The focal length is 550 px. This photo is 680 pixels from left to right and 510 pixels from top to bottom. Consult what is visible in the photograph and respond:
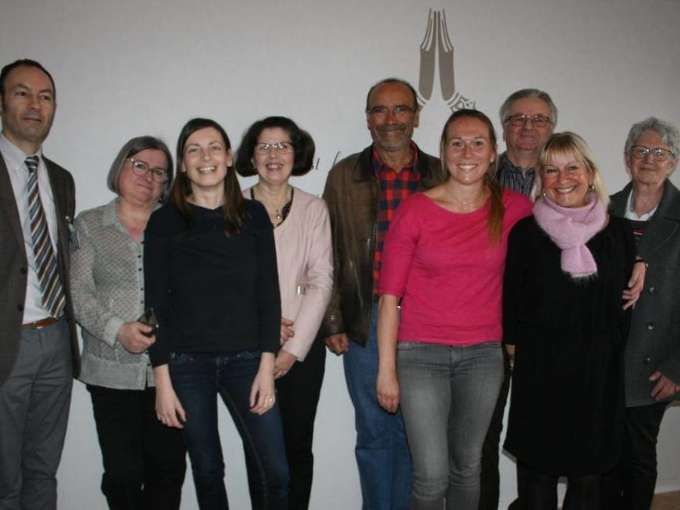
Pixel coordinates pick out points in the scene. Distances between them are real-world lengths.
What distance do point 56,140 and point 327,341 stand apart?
1482 mm

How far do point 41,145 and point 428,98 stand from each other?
185cm

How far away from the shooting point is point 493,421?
7.58 ft

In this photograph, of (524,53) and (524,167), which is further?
(524,53)

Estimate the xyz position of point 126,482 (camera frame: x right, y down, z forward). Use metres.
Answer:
(-0.79, 0.84, 2.00)

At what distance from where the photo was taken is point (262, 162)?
212cm

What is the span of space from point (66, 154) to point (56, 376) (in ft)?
3.23

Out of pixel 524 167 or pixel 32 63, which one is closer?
pixel 32 63

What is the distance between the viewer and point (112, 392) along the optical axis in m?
2.00

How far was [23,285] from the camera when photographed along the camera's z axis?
6.25ft

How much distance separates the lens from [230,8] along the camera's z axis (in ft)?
8.25

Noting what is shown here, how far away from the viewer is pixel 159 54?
96.4 inches

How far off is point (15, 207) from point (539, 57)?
264 cm

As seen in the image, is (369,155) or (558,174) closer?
(558,174)

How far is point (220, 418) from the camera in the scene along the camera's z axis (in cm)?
267

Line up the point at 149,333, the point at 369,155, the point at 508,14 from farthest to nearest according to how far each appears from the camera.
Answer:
the point at 508,14 > the point at 369,155 > the point at 149,333

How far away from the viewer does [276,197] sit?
7.11ft

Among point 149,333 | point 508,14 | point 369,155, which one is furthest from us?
point 508,14

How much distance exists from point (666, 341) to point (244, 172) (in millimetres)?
1819

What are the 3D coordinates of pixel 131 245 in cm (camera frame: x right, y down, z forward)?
(-78, -4, 202)

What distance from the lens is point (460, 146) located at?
1.91m

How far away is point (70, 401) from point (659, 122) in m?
2.66

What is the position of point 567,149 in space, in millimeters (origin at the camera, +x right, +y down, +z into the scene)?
(774, -360, 1894)
